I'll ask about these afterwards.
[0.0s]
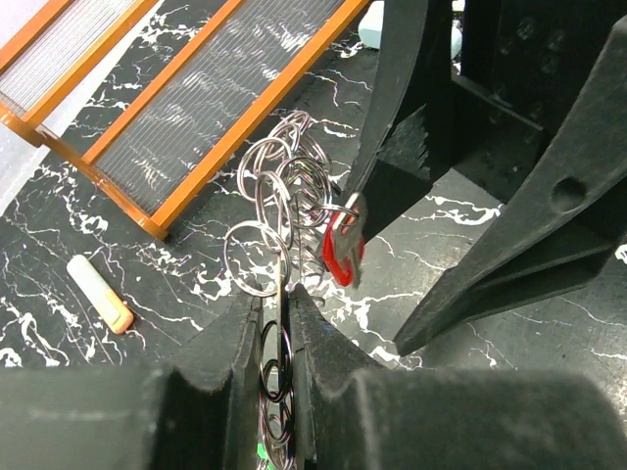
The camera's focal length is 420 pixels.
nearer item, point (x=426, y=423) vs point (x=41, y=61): point (x=426, y=423)
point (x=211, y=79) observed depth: 0.509 metres
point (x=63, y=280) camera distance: 0.448 metres
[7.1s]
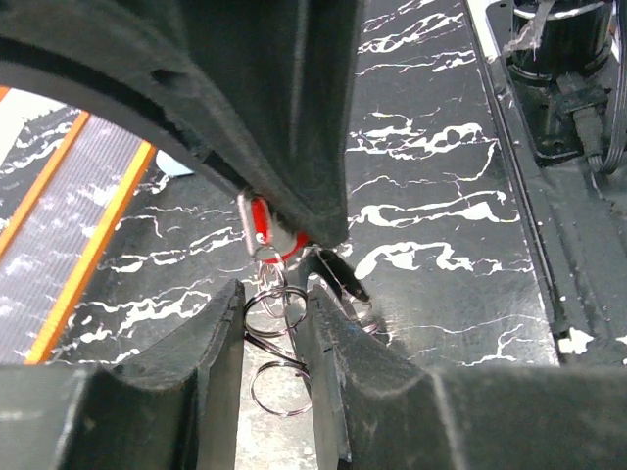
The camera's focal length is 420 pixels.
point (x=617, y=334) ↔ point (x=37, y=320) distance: 0.470 metres
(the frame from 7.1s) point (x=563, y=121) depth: 0.316 metres
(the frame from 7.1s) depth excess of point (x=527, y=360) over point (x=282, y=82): 0.134 metres
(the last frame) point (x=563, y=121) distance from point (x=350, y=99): 0.256 metres
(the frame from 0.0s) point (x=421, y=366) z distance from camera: 0.299 metres
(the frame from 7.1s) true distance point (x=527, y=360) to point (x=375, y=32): 0.370 metres
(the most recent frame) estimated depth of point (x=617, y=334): 0.241 metres
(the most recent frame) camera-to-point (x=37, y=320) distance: 0.400 metres
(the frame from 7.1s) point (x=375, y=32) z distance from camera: 0.468 metres
